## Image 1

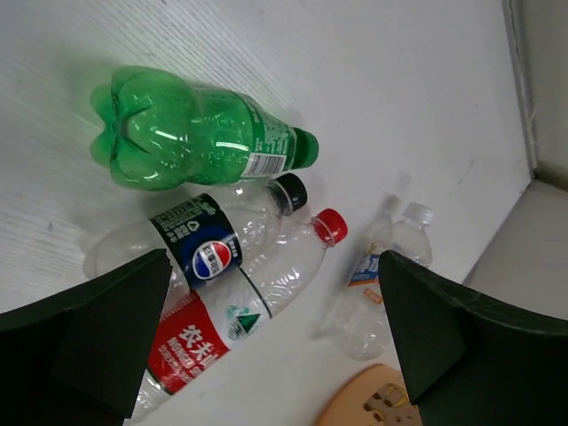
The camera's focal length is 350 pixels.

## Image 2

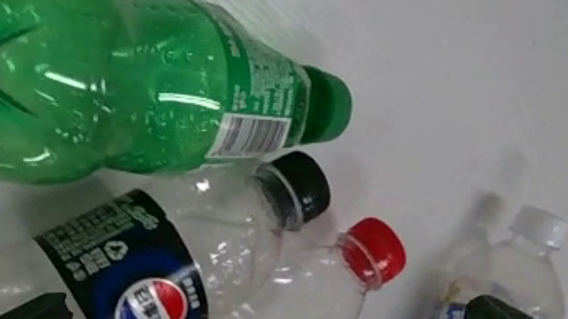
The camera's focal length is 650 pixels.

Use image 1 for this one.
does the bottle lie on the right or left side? left
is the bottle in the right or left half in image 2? left
